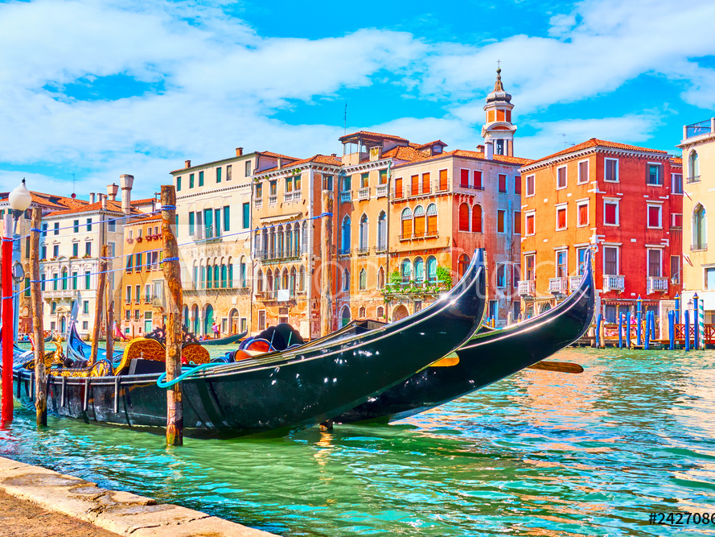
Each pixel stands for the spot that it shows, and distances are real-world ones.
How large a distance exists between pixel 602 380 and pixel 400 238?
2081cm

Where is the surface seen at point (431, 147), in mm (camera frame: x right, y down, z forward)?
(3478, -5673, 39646)

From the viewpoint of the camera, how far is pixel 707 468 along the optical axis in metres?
7.15

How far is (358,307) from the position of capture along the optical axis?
39161mm

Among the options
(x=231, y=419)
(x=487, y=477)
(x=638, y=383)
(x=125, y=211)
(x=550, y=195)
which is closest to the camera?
(x=487, y=477)

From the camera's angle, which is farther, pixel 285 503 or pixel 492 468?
pixel 492 468

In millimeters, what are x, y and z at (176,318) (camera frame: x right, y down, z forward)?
(-1743, 480, 8086)

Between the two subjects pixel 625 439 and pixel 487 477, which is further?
pixel 625 439

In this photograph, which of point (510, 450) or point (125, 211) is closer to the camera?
point (510, 450)

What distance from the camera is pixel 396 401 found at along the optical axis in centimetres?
941

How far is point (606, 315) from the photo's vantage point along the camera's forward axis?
33.4 metres

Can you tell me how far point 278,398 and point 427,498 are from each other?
2169mm

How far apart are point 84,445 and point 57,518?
4782 mm

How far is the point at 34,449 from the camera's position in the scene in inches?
329

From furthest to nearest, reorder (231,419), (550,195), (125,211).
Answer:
(125,211), (550,195), (231,419)

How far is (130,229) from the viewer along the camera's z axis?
51.4 m

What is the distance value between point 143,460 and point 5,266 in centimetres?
370

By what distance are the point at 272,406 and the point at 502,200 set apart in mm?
31049

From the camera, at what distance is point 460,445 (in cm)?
855

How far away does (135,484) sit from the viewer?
6492 mm

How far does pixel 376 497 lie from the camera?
6081mm

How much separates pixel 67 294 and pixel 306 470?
51885mm

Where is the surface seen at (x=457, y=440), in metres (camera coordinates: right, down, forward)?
(1.05, 1.82, 8.90)
